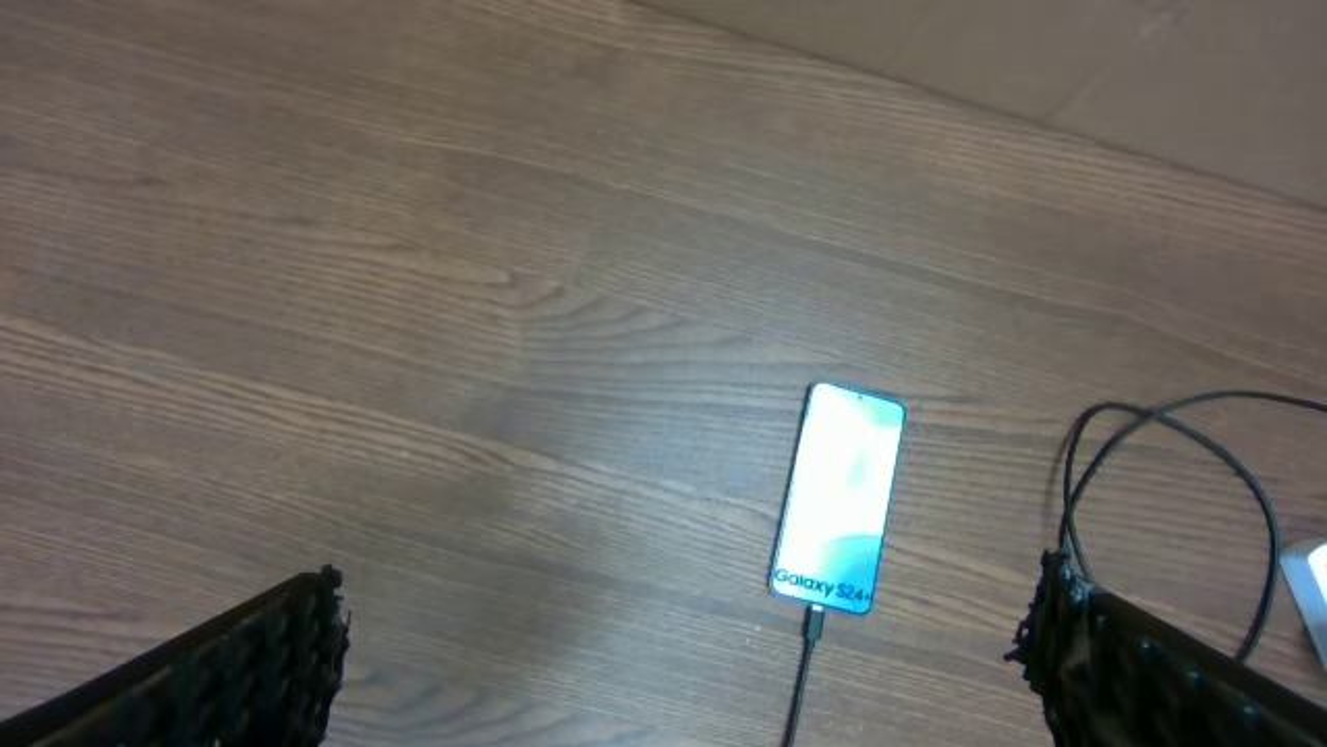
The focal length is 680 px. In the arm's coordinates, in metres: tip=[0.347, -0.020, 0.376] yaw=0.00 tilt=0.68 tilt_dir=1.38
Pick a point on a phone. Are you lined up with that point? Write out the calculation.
Phone: at (840, 484)
Going straight down, the gripper lands at: (579, 538)
Offset right in the picture ≈ 0.187 m
Offset up in the picture ≈ 0.040 m
Picture right, in the arm's axes = (cos(yaw), sin(yaw)) = (cos(0.00), sin(0.00)) = (1.000, 0.000)
Picture up, in the arm's axes = (-sin(yaw), cos(yaw)) = (0.000, 1.000)
Move = offset right · picture right + offset up · picture up = 0.187 · (1.000, 0.000) + 0.040 · (0.000, 1.000) = (0.187, 0.040) m
Target = tip + move = (0.347, -0.020) + (0.187, 0.040) = (0.534, 0.020) m
Distance to move = √(0.187² + 0.040²) = 0.191 m
Lined up (within 0.02 m)? 0.191 ≥ 0.02, so no
